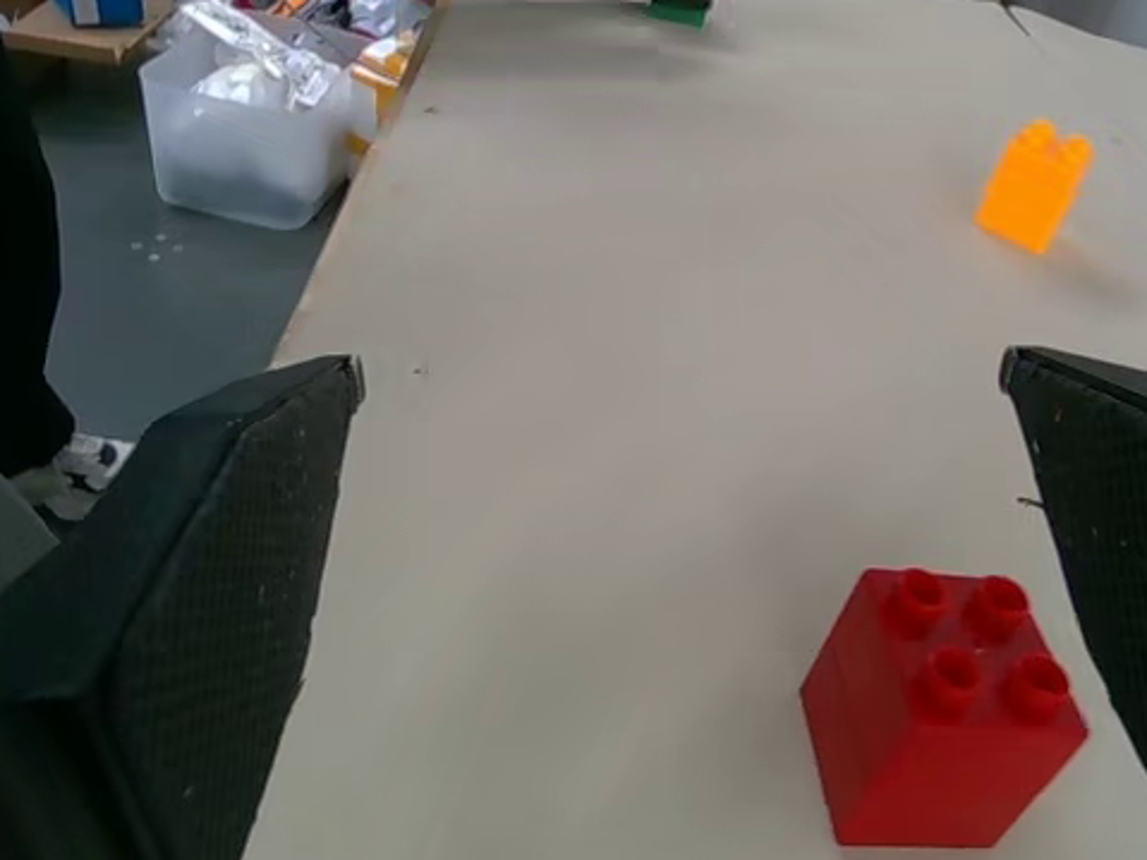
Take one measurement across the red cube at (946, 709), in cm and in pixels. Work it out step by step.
True span ≈ 5.0 cm
Edges: (805, 709), (1078, 709)
Span in pixels = 1078 − 805 = 273 px
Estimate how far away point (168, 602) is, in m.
0.06
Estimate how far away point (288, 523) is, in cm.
8.1
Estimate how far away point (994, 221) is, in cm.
38.7
